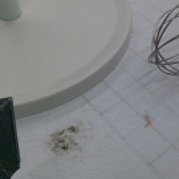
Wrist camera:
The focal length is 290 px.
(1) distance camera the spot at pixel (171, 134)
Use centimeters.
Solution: Maybe 17.9 centimeters.
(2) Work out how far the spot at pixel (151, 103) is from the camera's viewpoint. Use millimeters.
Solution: It's 197 millimeters away.
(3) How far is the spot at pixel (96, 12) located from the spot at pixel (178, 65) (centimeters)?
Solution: Best guess: 8.7 centimeters.
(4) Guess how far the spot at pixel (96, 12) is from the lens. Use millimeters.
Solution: Close to 255 millimeters.
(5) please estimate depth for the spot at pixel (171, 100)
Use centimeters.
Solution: Looks like 19.7 centimeters.
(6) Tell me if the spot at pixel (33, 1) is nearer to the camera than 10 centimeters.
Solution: No
